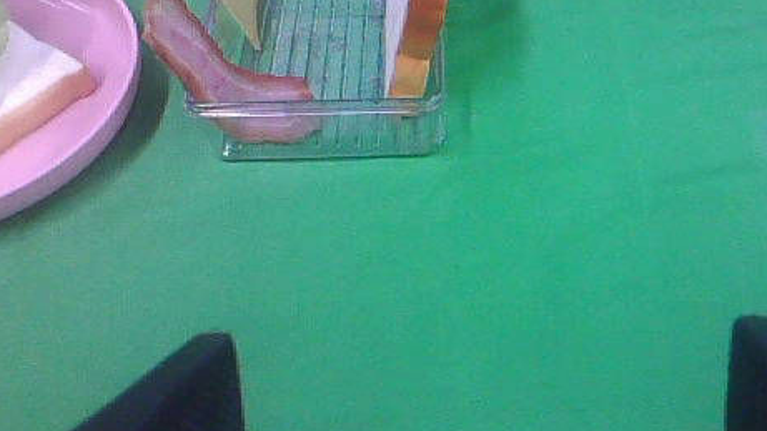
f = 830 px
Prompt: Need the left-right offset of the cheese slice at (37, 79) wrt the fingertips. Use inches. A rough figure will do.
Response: left 9 inches

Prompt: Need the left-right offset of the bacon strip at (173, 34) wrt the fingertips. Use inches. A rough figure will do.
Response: left 6 inches

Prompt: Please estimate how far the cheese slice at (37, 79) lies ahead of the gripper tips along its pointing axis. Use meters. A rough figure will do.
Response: about 0.36 meters

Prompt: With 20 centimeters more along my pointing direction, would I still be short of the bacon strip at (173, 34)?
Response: yes

